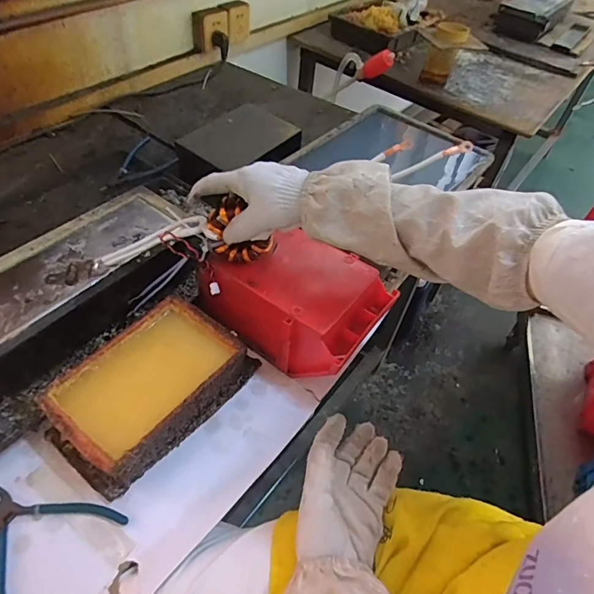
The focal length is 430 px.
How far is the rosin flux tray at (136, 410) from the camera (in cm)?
51.9
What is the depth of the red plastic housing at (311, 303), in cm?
58.3
